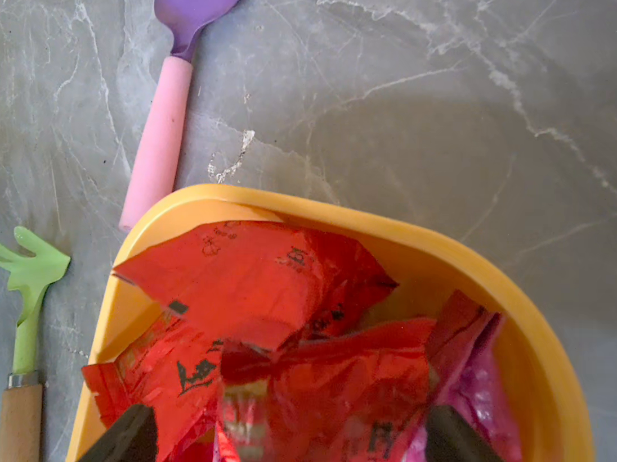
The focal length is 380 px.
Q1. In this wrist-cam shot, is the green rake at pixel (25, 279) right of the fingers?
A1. no

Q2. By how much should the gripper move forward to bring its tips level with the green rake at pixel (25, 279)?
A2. That'd be 17.2 cm.

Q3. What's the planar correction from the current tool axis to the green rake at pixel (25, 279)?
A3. Move 19.8 cm to the left and 8.7 cm down.

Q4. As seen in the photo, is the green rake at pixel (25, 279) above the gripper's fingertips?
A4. Yes.

